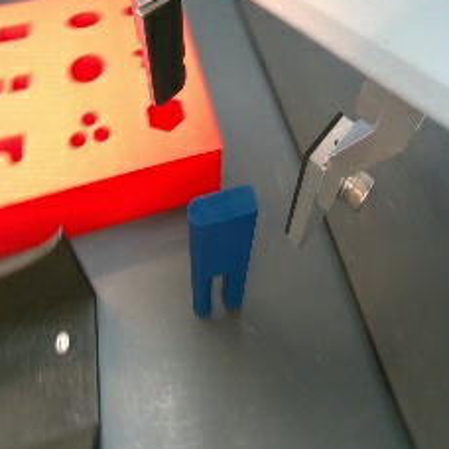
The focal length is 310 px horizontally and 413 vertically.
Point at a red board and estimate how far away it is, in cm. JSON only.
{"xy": [64, 128], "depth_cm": 26.5}
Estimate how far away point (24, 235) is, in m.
0.256
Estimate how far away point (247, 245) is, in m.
0.190
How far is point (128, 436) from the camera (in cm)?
20.8
